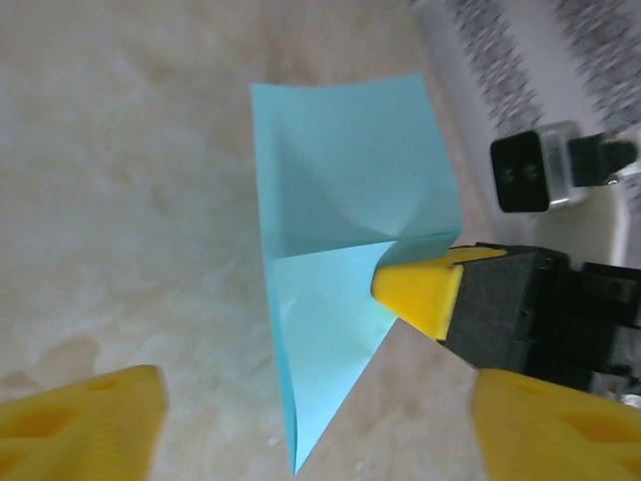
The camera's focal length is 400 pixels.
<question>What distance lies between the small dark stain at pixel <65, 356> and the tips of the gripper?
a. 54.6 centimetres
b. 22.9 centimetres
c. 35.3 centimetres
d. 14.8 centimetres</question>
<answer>d.</answer>
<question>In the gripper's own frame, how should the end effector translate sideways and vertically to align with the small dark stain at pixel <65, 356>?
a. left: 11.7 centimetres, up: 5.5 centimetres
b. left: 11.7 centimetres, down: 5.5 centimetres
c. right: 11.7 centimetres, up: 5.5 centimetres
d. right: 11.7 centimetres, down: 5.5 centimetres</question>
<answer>b.</answer>
